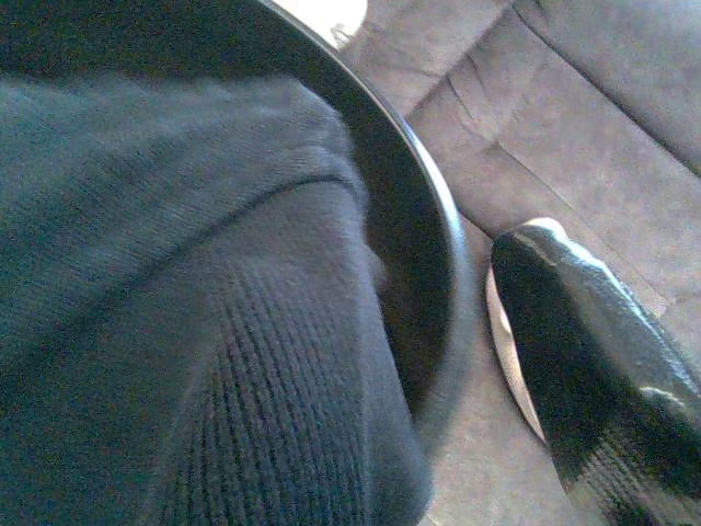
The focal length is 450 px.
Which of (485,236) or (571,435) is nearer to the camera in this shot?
(571,435)

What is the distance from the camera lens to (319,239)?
8.1 cm

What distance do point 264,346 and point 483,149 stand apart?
784 mm

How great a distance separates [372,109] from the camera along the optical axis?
234 mm

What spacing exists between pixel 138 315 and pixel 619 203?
2.741ft

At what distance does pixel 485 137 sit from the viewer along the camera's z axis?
777 millimetres

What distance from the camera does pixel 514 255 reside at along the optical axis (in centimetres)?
8.7

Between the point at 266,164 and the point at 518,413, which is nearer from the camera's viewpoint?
the point at 266,164

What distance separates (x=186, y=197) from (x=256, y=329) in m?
0.035

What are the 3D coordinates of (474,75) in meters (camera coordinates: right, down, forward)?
(0.220, -0.326, 0.780)

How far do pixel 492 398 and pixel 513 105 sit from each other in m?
0.496

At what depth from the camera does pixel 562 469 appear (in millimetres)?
71

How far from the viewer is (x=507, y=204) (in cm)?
77.9

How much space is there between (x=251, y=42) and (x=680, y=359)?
23.5 centimetres

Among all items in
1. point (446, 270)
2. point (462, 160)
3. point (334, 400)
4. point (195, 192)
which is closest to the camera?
point (334, 400)

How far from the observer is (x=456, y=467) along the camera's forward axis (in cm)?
51.1

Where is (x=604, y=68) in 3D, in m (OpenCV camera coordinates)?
(0.418, -0.315, 0.725)

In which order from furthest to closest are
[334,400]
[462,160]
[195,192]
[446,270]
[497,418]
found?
[462,160] → [497,418] → [446,270] → [195,192] → [334,400]

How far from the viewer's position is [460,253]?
208 mm

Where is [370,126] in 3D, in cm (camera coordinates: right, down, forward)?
(1.1, -7.2, 23.8)

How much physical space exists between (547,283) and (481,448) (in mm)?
523

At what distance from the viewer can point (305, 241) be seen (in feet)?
0.263

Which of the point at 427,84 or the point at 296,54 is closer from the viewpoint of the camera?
the point at 296,54
